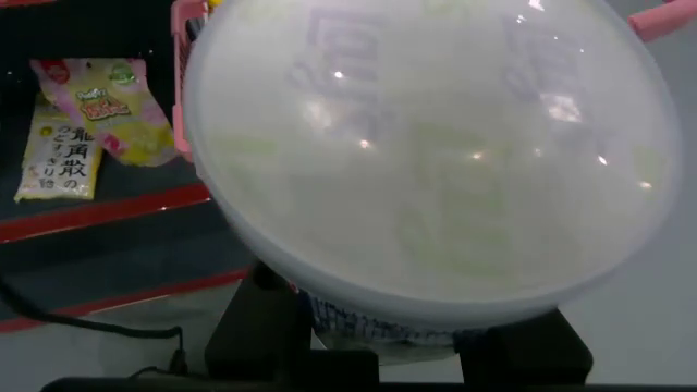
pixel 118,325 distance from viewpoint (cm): 101.1
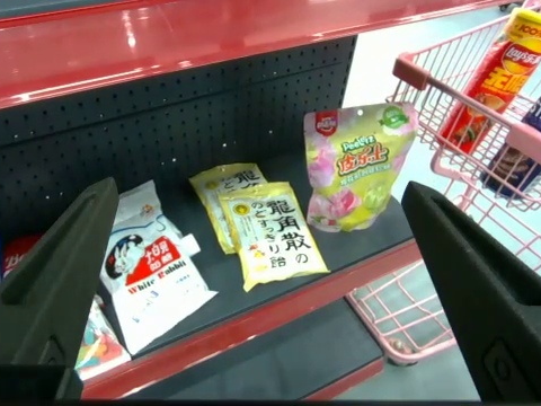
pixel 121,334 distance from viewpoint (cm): 46.0
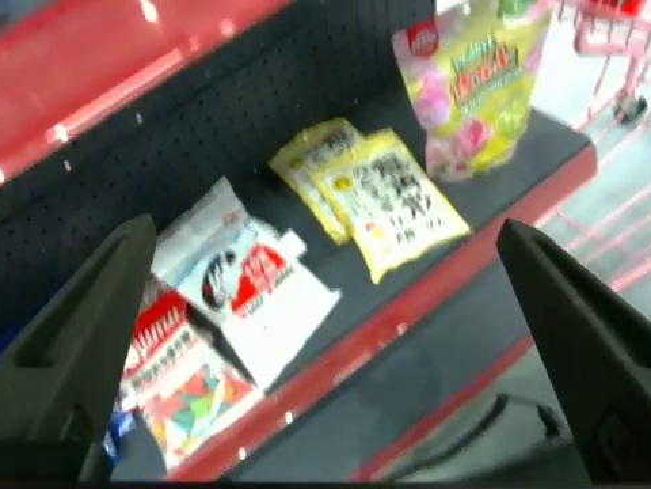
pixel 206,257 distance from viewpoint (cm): 52.2
